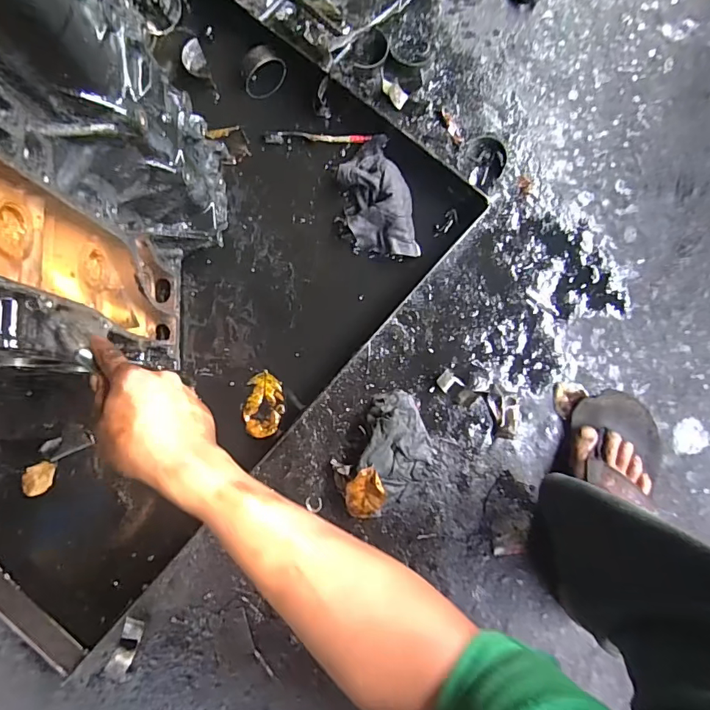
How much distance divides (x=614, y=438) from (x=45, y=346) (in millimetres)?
656

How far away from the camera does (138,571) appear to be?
0.62 meters

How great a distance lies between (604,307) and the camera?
0.65 metres

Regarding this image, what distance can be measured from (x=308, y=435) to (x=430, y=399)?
7.07 inches

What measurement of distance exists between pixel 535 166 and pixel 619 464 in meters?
0.44

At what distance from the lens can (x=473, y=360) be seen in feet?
2.10

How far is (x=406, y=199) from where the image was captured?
2.039 ft

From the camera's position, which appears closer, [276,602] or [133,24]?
[276,602]

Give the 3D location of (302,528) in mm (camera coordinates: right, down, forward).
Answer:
(-35, 116, 303)

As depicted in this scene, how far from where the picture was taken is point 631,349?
0.65 m

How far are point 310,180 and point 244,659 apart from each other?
26.51 inches

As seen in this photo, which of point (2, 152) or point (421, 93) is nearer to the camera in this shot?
point (2, 152)

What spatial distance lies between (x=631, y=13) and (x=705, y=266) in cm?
41.1

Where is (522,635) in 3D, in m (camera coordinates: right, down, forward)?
(0.227, 0.380, 0.614)

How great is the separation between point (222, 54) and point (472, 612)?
0.88 metres

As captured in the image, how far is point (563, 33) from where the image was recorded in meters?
0.70

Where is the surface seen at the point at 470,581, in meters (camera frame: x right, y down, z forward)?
(0.157, 0.308, 0.616)

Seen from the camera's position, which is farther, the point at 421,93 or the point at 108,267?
the point at 421,93

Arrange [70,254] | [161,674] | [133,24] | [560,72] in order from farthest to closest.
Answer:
[560,72]
[161,674]
[70,254]
[133,24]

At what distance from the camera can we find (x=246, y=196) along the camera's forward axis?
2.182 ft

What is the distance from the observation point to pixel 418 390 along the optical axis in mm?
635

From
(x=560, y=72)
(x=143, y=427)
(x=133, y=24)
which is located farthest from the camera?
(x=560, y=72)

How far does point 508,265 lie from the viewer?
2.155 feet
